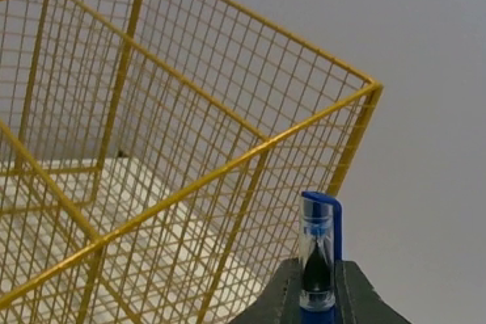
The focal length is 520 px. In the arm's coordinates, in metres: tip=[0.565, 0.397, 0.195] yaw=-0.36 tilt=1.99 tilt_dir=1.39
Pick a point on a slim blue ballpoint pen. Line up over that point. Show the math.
Slim blue ballpoint pen: pixel (321, 239)
Going straight down, the gripper lands at: (313, 274)
Offset right in the image: about -0.003 m
Offset up in the image: about -0.006 m (measured in the arm's xy plane; from this camera angle, the point appears above the landing spot)
Image right, in the arm's axes = (cos(yaw), sin(yaw)) = (cos(-0.36), sin(-0.36)) = (0.936, -0.352)
Image up, in the arm's axes = (-sin(yaw), cos(yaw)) = (0.352, 0.936)
Move = offset right * image right + offset up * image up = -0.003 * (0.936, -0.352) + (-0.006) * (0.352, 0.936) = (-0.005, -0.005) m
New position = tip + move = (0.565, 0.397) + (-0.005, -0.005) = (0.560, 0.392) m
Length of the move = sqrt((-0.005)^2 + (-0.005)^2) = 0.007 m
Lined up before the move (within 0.02 m)? 0.007 < 0.02, so yes
